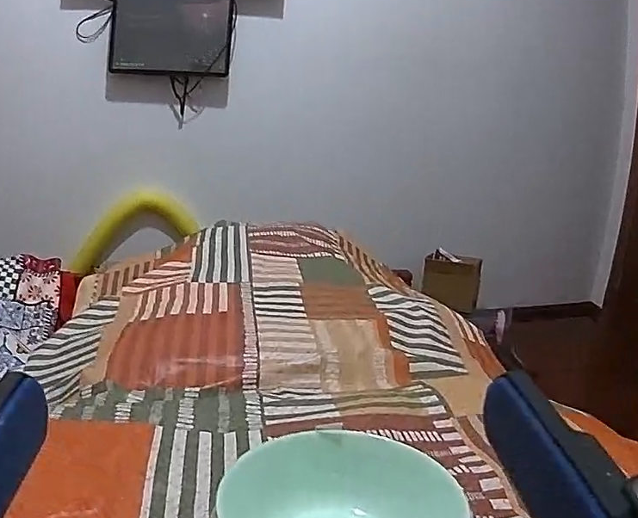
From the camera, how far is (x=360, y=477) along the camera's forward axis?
0.337 metres

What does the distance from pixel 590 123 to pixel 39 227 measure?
7.775 ft

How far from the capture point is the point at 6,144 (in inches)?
61.51

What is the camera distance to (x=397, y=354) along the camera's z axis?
2.279 feet

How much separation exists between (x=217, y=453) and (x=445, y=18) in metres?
1.859

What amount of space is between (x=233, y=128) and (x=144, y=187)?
37.2 cm

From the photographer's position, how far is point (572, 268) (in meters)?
2.408

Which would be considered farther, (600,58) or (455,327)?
(600,58)

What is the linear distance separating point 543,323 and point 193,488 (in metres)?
2.347

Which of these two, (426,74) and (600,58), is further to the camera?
(600,58)

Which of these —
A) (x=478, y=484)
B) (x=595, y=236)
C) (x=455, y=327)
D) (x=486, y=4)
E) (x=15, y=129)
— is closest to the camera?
(x=478, y=484)

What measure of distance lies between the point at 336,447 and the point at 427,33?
72.08 inches

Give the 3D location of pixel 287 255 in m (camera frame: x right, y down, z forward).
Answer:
(-0.059, -0.007, 0.991)

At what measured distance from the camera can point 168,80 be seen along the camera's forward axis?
165.5 centimetres

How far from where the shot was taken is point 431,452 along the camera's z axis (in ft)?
1.579

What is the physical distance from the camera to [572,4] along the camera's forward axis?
1977 mm

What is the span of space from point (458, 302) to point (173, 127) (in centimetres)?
117.0

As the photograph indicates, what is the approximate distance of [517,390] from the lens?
0.105m

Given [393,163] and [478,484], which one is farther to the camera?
[393,163]

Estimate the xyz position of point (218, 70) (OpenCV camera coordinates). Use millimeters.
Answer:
(-321, -611, 1621)

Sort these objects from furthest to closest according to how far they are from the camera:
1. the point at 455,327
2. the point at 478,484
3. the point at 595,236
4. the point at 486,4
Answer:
1. the point at 595,236
2. the point at 486,4
3. the point at 455,327
4. the point at 478,484

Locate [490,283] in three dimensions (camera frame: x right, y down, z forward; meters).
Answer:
(0.766, 0.115, 2.278)

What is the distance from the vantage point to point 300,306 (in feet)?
2.712
